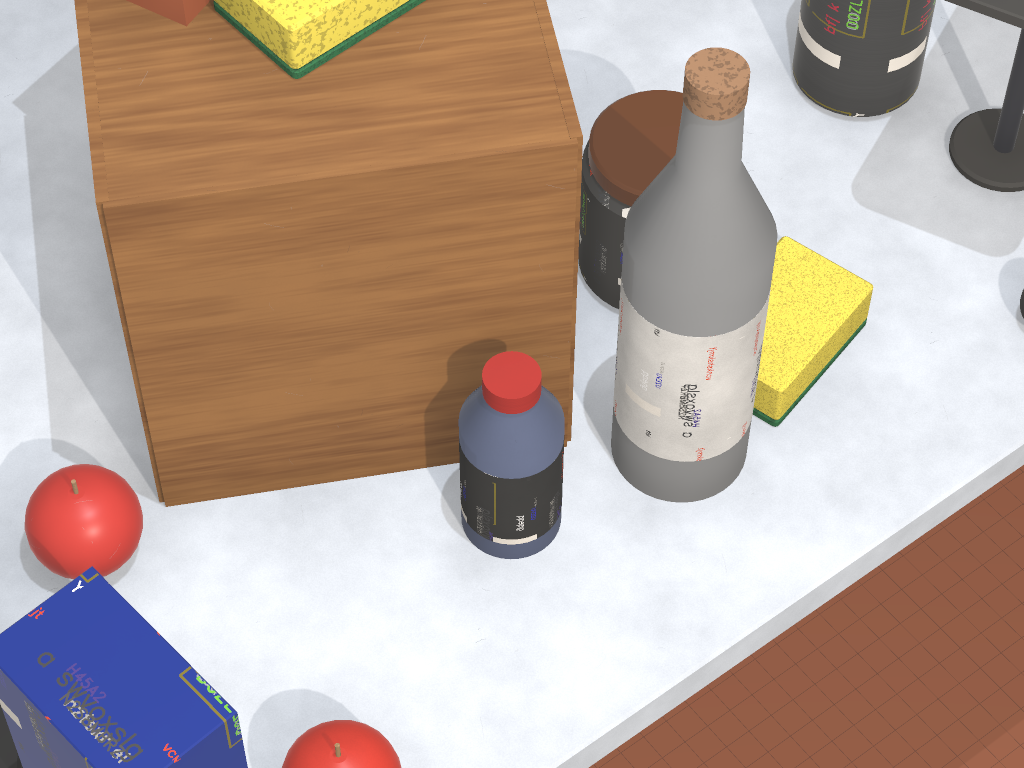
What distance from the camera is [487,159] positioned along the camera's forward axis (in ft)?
3.695

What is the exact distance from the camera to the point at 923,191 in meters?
1.444

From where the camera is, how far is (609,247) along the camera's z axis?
1.345 m

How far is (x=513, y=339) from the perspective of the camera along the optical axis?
124.3cm

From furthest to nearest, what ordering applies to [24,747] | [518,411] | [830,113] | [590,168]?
[830,113]
[590,168]
[518,411]
[24,747]

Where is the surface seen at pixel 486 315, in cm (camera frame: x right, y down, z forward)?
(-1.3, -3.5, 122.3)

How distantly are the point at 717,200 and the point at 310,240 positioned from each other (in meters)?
0.197

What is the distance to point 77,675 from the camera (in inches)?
41.24

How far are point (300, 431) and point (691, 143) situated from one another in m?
0.289

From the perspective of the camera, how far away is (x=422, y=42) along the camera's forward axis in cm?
116.8

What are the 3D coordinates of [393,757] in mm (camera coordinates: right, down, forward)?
(-58, 184, 1172)

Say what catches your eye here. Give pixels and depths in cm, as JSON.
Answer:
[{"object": "bottle", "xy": [511, 459], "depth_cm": 121.4}]

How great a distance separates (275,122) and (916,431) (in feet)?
1.391

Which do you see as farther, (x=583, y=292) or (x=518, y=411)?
(x=583, y=292)

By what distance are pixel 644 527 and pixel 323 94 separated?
313 mm

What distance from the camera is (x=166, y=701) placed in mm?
1040

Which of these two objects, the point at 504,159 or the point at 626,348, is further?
the point at 626,348

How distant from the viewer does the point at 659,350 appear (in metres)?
1.207
